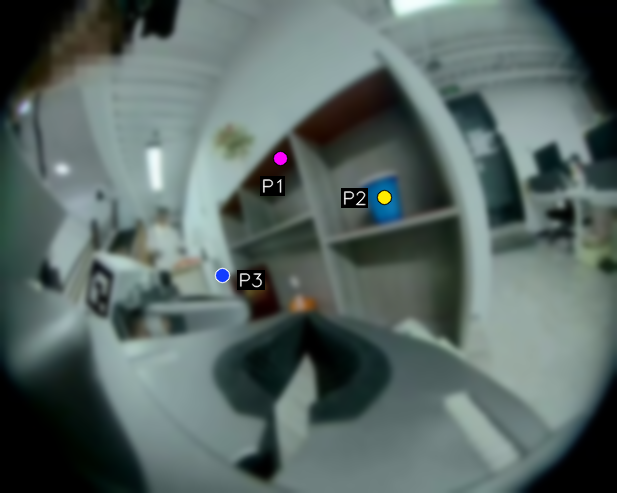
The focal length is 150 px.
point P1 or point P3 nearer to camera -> Point P1
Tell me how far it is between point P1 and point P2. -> Roughly 34.3cm
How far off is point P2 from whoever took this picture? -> Roughly 22.9cm
